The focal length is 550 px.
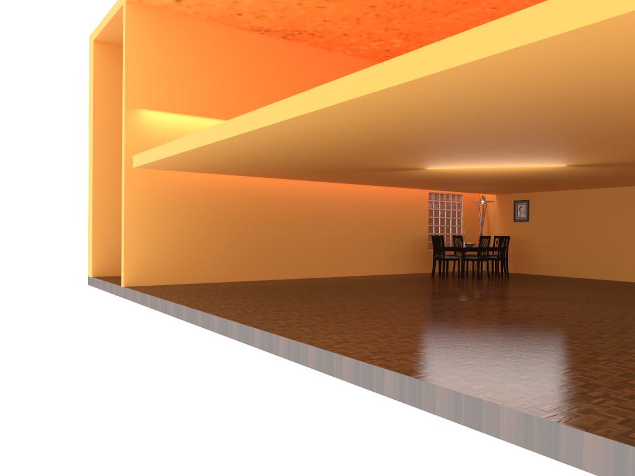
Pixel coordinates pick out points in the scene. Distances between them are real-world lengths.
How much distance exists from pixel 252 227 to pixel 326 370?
567cm

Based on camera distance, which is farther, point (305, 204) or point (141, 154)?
point (305, 204)

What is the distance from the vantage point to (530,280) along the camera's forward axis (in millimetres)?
9977

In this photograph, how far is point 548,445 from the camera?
2.46 m

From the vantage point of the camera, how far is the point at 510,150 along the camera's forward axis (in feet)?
18.9

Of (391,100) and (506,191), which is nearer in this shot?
(391,100)

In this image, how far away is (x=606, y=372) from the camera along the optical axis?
3317mm

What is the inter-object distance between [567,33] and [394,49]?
8.05 meters

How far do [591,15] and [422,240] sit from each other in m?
9.40

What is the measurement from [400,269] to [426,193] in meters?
1.76

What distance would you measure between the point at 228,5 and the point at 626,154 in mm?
5773

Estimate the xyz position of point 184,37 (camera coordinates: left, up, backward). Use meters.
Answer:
(2.07, 3.13, -8.57)

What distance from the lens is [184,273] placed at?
8.63 meters

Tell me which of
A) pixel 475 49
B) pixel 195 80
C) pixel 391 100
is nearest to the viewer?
pixel 475 49

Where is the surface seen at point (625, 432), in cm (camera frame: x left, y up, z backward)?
(-129, -82, -231)

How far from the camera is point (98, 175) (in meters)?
9.80

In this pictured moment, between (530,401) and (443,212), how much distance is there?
947 centimetres

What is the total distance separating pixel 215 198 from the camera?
8912 mm

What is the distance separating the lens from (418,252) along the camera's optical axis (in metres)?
11.5

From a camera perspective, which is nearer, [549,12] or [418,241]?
[549,12]

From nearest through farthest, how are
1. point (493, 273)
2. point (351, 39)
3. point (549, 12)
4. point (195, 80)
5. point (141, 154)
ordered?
point (549, 12), point (141, 154), point (195, 80), point (351, 39), point (493, 273)

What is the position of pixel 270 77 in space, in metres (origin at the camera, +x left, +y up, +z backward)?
(0.82, 2.77, -9.45)

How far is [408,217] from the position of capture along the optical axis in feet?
37.2
